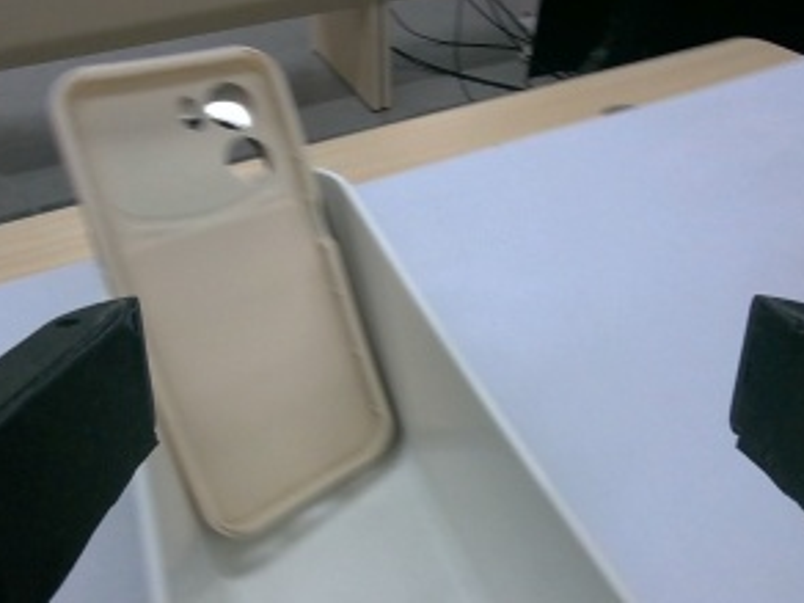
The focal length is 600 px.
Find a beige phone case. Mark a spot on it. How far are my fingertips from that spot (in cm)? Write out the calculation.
Where the fingertips would meet: pixel (443, 312), depth ~ 11.4 cm
Beige phone case: pixel (213, 243), depth ~ 23.0 cm
Forward = object depth - fingertip depth = 23.0 - 11.4 = 11.6 cm
Right of the fingertips ~ -7.9 cm
Down from the fingertips ~ -1.9 cm
Distance = sqrt(forward**2 + right**2 + down**2) = sqrt(11.6**2 + (-7.9)**2 + (-1.9)**2) = 14.2 cm
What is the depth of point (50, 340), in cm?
7.4
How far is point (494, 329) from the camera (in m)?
0.311
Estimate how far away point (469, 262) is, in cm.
35.0
